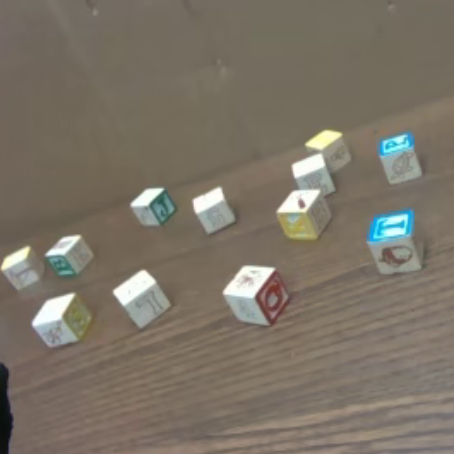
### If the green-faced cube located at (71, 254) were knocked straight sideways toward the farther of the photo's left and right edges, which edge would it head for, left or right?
right

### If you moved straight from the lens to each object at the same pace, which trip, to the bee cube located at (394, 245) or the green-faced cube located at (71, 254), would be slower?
the green-faced cube

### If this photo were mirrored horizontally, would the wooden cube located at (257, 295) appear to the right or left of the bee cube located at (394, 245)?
right

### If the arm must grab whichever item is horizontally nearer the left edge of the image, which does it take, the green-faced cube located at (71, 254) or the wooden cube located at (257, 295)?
the green-faced cube

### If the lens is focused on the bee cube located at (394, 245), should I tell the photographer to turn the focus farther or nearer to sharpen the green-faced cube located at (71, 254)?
farther

